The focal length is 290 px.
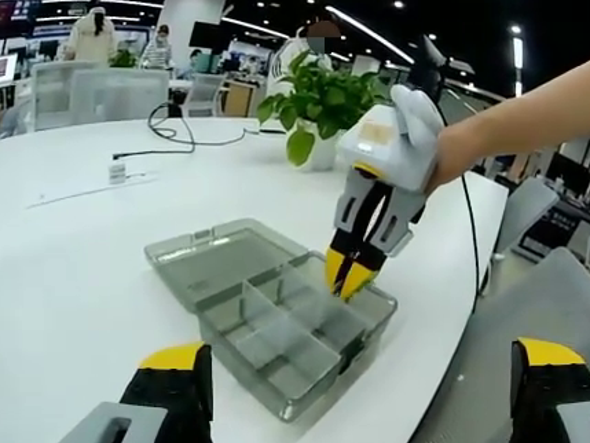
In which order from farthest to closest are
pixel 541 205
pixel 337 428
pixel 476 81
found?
pixel 476 81, pixel 541 205, pixel 337 428

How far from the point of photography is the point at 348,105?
2.188 feet

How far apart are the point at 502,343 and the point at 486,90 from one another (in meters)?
6.34

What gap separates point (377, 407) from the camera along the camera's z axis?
8.15 inches

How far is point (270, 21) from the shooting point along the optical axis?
484.7 cm

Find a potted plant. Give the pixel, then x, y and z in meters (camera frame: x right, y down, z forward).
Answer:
[325,105], at (0.066, -0.288, 0.677)

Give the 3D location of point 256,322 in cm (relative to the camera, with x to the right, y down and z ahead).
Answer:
(-4.0, 9.6, 26.8)

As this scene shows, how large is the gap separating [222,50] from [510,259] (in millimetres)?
4327

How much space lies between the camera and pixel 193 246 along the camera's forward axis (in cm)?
33.7

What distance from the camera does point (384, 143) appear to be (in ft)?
0.66

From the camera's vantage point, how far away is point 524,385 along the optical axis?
6.0 cm

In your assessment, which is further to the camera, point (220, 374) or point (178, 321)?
point (178, 321)

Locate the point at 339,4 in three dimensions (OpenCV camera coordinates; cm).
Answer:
(55.1, -383.3, 406.4)

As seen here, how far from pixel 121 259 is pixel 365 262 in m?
0.29

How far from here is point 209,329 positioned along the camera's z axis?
0.21 metres

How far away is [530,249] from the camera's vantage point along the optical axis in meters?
2.22

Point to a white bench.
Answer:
(35, 289)

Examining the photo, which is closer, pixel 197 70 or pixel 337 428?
pixel 337 428
